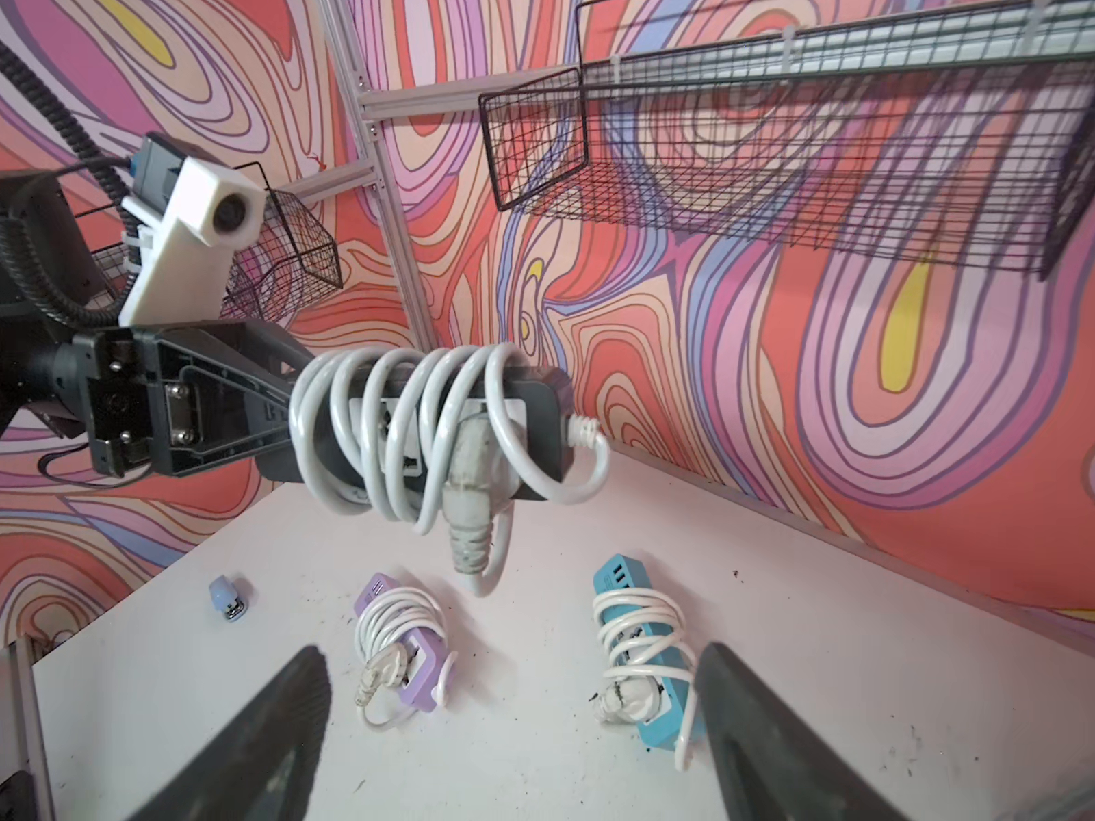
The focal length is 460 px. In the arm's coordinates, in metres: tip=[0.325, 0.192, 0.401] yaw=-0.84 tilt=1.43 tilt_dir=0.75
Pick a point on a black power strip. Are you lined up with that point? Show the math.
Black power strip: at (540, 397)
Where the gripper would land if lowered straight down: below the image
Offset right in the image ≈ 0.010 m
Offset up in the image ≈ 0.104 m
Image right, in the arm's axes = (cos(yaw), sin(yaw)) = (cos(-0.84), sin(-0.84)) = (0.667, -0.745)
Image up, in the arm's axes = (-sin(yaw), cos(yaw)) = (0.745, 0.667)
Move = offset right * image right + offset up * image up = 0.010 * (0.667, -0.745) + 0.104 * (0.745, 0.667) = (0.084, 0.062) m
Goal = tip + move = (0.325, 0.192) + (0.084, 0.062) = (0.409, 0.254) m
Distance to move = sqrt(0.084^2 + 0.062^2) = 0.104 m
Lined up (within 0.02 m)? 0.104 >= 0.02, so no
